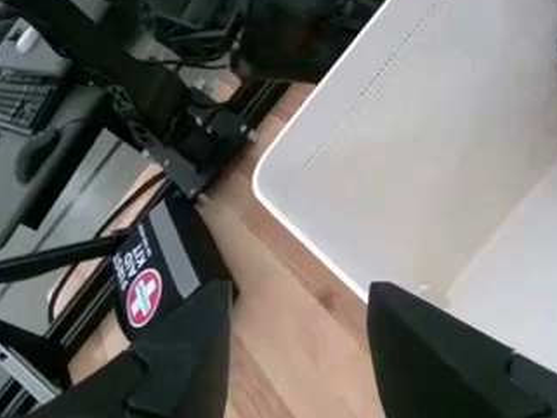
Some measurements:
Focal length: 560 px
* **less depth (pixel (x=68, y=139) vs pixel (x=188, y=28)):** pixel (x=188, y=28)
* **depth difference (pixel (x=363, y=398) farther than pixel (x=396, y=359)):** 0.388 m
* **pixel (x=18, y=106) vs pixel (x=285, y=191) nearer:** pixel (x=285, y=191)
